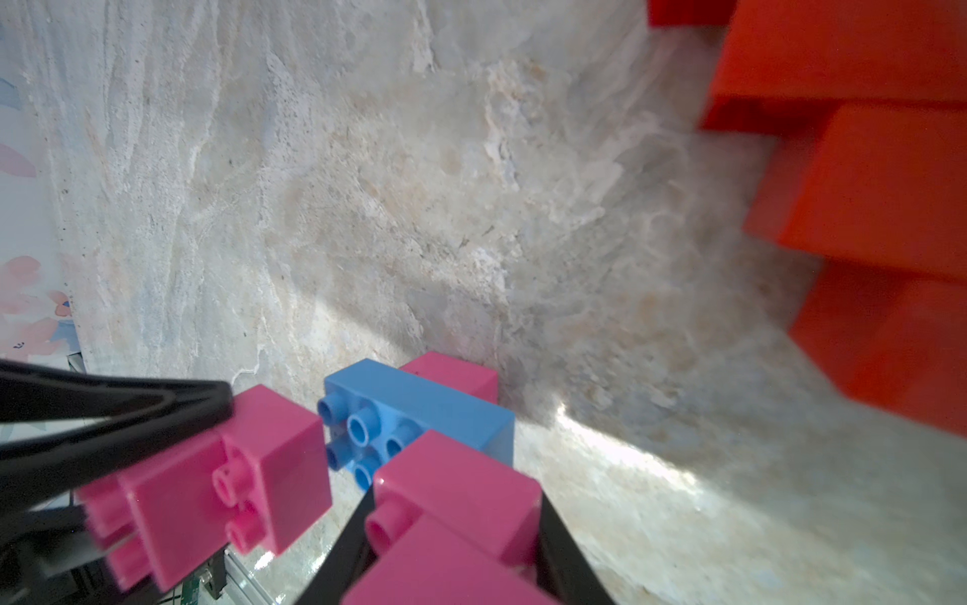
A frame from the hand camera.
In the camera image, which way should you not move to go from the blue brick @ (434, 409) toward the pink brick @ (224, 482), right or left?
Options: right | left
right
After trading the spots of the blue brick @ (434, 409) and the pink brick @ (224, 482), which way would the blue brick @ (434, 409) have moved in the picture, left or right?
Options: left | right
left
